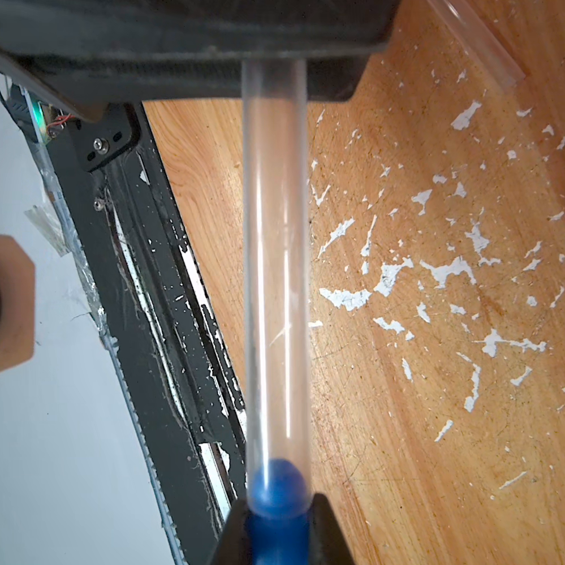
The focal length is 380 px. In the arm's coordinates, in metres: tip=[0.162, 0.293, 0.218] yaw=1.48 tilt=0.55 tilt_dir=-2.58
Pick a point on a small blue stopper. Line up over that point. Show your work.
Small blue stopper: pixel (279, 547)
Going straight down, the gripper lands at: (283, 516)
Error right in the image ≈ 0.004 m
Error up in the image ≈ 0.001 m
Image right, in the arm's axes = (cos(yaw), sin(yaw)) = (cos(1.48), sin(1.48)) = (0.091, 0.996)
Image up, in the arm's axes = (-sin(yaw), cos(yaw)) = (-0.996, 0.091)
Move = error right × image right + error up × image up = 0.004 × (0.091, 0.996) + 0.001 × (-0.996, 0.091) = (-0.001, 0.004) m
Goal = tip + move = (0.162, 0.293) + (-0.001, 0.004) = (0.161, 0.297) m
Length of the move = √((-0.001)² + 0.004²) = 0.004 m
Lined up before the move (within 0.02 m)? 0.004 < 0.02, so yes
